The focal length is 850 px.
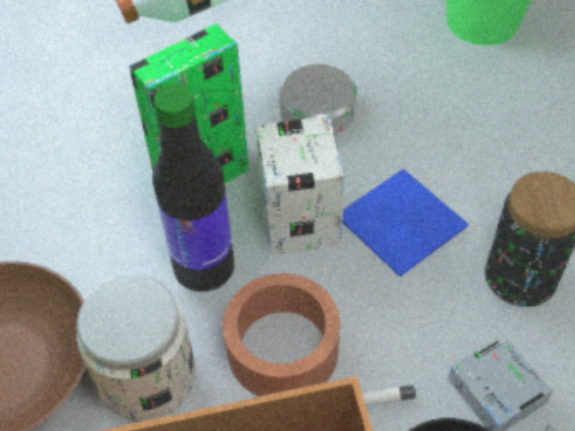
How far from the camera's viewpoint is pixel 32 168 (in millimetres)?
900

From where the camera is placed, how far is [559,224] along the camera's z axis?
690mm

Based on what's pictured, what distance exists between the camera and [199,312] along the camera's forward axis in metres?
0.792

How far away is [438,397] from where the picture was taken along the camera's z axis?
738mm

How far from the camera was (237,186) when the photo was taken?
2.886 feet
